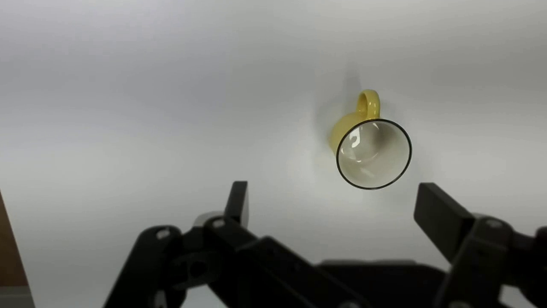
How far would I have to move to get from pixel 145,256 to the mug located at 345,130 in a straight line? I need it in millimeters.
334
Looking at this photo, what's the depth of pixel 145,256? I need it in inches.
3.8
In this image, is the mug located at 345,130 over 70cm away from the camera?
No.
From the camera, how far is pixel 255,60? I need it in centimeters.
43.3
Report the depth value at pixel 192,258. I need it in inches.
4.4
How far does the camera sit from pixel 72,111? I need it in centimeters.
46.0
